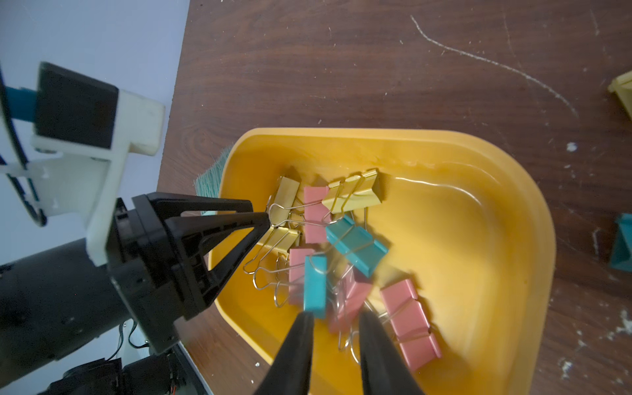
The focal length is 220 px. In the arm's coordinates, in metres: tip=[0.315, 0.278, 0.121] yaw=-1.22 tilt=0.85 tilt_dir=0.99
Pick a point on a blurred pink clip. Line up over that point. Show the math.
Blurred pink clip: at (352, 293)
Going straight down, the gripper lands at: (393, 289)
Gap right in the picture ≈ -0.034 m
Gap up in the picture ≈ -0.006 m
Picture right, in the arm's axes = (cos(yaw), sin(yaw)) = (cos(-1.22), sin(-1.22)) = (0.344, -0.939)
Picture up, in the arm's axes = (-sin(yaw), cos(yaw)) = (0.939, 0.344)
Move = gap right × picture right + gap up × picture up = -0.034 × (0.344, -0.939) + (-0.006) × (0.939, 0.344) = (-0.017, 0.030) m
New position = tip + move = (0.315, 0.278) + (-0.017, 0.030) = (0.298, 0.308) m
Length of the move = √((-0.017)² + 0.030²) = 0.034 m
Already lined up (within 0.02 m)? 0.034 ≥ 0.02, so no
